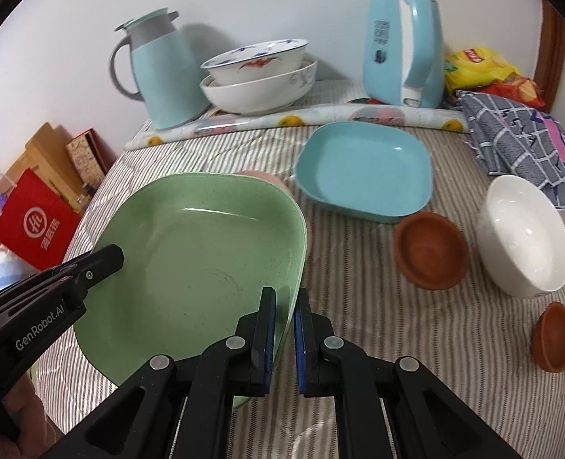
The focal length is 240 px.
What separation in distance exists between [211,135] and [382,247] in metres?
0.309

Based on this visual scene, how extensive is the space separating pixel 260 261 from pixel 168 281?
6.7cm

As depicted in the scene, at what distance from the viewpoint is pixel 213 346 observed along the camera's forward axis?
0.072 meters

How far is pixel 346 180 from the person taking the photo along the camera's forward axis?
0.260 metres

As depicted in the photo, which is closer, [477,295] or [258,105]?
[477,295]

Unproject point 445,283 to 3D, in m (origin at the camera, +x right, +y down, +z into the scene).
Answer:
(0.125, 0.041, 0.154)

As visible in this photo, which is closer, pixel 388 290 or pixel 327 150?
pixel 388 290

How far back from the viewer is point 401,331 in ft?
0.547

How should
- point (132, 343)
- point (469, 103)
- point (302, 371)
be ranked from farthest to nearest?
point (469, 103) > point (132, 343) > point (302, 371)

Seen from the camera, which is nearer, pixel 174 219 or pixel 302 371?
pixel 302 371

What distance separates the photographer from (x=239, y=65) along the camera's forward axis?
27.8cm

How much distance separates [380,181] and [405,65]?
190 millimetres

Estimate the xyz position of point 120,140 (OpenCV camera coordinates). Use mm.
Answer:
(-503, -280, 601)

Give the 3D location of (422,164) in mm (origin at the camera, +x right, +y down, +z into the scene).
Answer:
(156, -74, 233)

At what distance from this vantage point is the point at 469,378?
0.417ft

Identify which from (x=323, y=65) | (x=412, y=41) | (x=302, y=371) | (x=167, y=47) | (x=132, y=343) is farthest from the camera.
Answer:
(x=323, y=65)

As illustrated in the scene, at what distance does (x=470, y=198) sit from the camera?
0.221m

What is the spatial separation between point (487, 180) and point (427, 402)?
12.24 inches

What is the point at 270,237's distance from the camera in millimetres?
152

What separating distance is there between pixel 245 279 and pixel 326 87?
1.361 feet

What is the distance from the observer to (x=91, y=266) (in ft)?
0.385

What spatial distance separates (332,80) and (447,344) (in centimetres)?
48.8

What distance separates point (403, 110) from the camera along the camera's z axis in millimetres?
286
